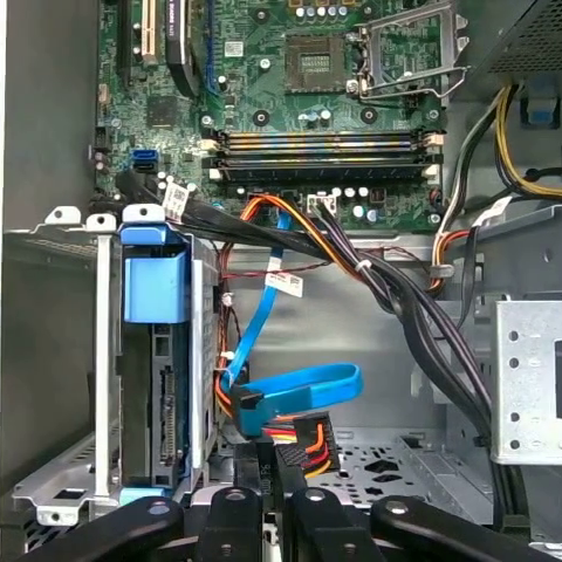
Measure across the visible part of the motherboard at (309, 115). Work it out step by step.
Physical span: about 24.4 cm
Edges: (97, 115), (443, 115)
Span in pixels = 443 - 97 = 346 px
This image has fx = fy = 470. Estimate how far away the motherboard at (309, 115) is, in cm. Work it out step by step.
Distance from the camera = focal length * physical span / span in pixels = 470 * 24.4 / 346 = 33.1 cm
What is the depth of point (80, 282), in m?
0.319
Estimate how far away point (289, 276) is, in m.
0.282
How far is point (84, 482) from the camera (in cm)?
21.3
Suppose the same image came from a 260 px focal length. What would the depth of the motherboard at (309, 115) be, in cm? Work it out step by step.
Distance from the camera = focal length * physical span / span in pixels = 260 * 24.4 / 346 = 18.3 cm
